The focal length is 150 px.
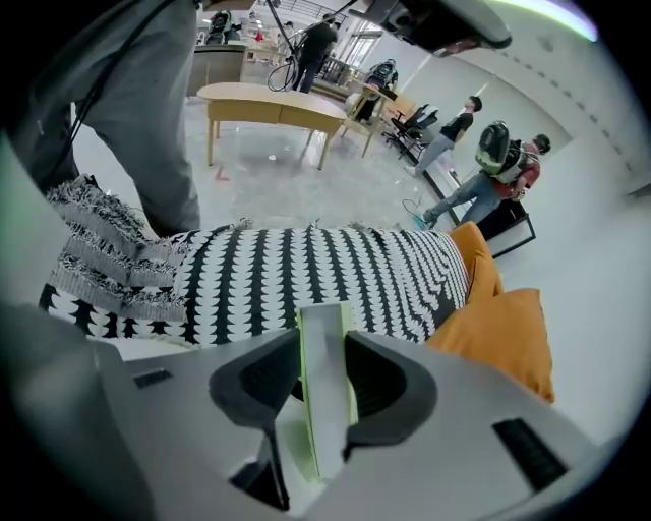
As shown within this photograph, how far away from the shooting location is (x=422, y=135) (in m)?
2.085

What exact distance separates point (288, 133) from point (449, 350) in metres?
1.867

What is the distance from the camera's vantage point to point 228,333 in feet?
0.763

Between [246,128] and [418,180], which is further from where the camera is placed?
[418,180]

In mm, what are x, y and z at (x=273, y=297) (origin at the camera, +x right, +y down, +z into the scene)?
(-106, 81, 292)

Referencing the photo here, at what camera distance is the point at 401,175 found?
185.8 cm

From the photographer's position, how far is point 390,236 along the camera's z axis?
545 millimetres

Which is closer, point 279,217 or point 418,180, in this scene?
point 279,217

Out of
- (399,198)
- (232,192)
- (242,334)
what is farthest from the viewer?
(399,198)

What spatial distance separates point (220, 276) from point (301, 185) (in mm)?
913

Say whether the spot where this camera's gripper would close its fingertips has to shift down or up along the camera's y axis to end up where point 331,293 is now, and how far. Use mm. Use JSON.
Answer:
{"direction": "down", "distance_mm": 31}

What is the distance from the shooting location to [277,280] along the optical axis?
1.020ft

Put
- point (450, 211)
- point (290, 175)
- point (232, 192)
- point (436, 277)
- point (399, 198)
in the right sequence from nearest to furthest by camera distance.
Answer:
point (436, 277) < point (232, 192) < point (290, 175) < point (399, 198) < point (450, 211)

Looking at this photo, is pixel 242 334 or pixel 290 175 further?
pixel 290 175

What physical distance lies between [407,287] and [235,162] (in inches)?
48.77

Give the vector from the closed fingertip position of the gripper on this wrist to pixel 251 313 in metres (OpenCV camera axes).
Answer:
(-0.133, 0.054, 0.156)

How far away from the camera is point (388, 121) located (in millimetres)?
2588

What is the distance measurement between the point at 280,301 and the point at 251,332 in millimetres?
80

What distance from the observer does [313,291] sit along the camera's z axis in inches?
13.04

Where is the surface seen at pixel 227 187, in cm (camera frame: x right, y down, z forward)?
(-58.7, -41.2, 77.4)

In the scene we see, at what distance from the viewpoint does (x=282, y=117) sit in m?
0.676

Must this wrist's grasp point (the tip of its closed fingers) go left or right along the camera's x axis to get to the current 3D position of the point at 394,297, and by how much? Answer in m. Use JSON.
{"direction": "right", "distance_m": 0.204}

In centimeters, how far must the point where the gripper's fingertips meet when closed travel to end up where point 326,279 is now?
25.0

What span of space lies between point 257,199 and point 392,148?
109.39 inches

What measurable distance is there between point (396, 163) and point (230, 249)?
2562mm

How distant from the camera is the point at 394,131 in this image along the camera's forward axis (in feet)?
8.501

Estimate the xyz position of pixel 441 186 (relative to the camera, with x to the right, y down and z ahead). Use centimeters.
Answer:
(201.9, -123.0, 216.7)
